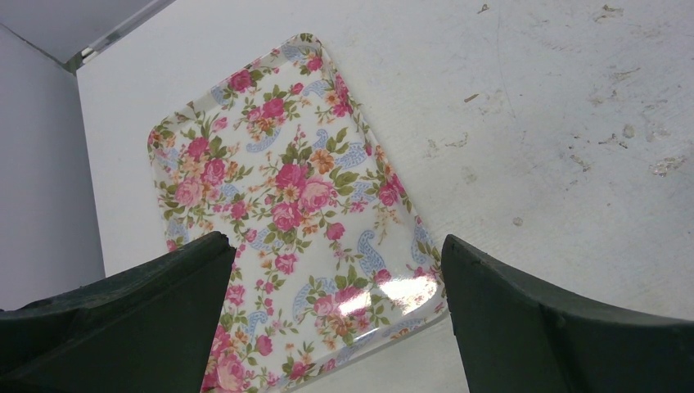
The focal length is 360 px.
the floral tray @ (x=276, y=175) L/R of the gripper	Left.
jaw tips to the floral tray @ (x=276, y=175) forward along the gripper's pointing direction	5.6 inches.
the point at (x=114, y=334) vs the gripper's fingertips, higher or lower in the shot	Lower.
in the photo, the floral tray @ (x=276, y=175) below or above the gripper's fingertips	Above.
